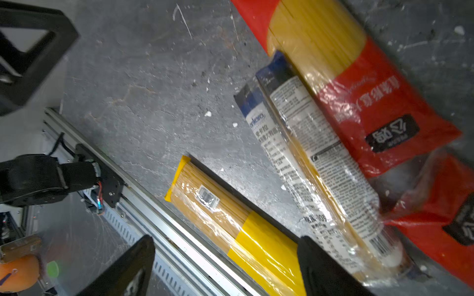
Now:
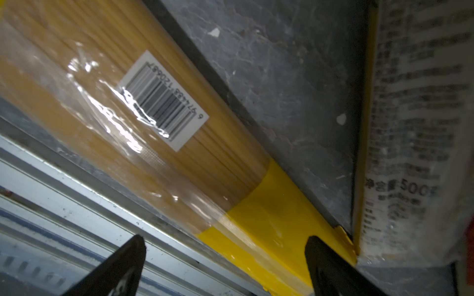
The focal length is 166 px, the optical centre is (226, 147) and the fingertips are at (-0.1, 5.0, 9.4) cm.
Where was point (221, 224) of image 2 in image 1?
[233, 246]
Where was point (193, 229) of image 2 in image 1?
[225, 251]
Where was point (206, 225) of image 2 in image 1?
[229, 247]
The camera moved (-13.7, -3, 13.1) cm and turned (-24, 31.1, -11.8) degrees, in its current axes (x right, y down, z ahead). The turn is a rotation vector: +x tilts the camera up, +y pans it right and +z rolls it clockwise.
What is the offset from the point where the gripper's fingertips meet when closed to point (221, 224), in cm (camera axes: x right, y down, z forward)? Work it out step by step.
Match in image 1: (233, 246)
Lens distortion: small
With the camera's turn undone = (233, 246) rotated by (24, -31.1, 11.8) degrees = (126, 164)
Parallax in x = 126 - 221 = -95 px
Pixels from centre = 126 - 226 = -100 px
Depth = (focal length * move right - pixels from centre * move ahead) / parallax = (166 * (-13.7) - (-100) * 13.1) / (-95) = (-2274.2 - (-1310)) / (-95) = -964.2 / (-95) = 10.1 cm
Right of the camera: about -0.3 cm
Down from the camera: about 4.3 cm
Offset = (right, down, depth) - fingertips = (-0.3, 4.3, 10.1) - (-0.1, 5.0, 9.4) = (-0.2, -0.7, 0.7) cm
Would the fingertips close on that exact spot? maybe
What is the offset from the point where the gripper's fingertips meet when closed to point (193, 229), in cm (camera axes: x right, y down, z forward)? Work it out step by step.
Match in image 1: (225, 251)
Lens distortion: small
With the camera's turn undone = (225, 251) rotated by (24, -31.1, 11.8) degrees = (116, 168)
Parallax in x = 116 - 193 = -77 px
Pixels from centre = 116 - 226 = -110 px
Depth = (focal length * move right - pixels from centre * move ahead) / parallax = (166 * (-13.7) - (-110) * 13.1) / (-77) = (-2274.2 - (-1441)) / (-77) = -833.2 / (-77) = 10.8 cm
Right of the camera: about -2.1 cm
Down from the camera: about 5.0 cm
Offset = (right, down, depth) - fingertips = (-2.1, 5.0, 10.8) - (-0.1, 5.0, 9.4) = (-2.0, 0.0, 1.4) cm
Would the fingertips close on that exact spot? maybe
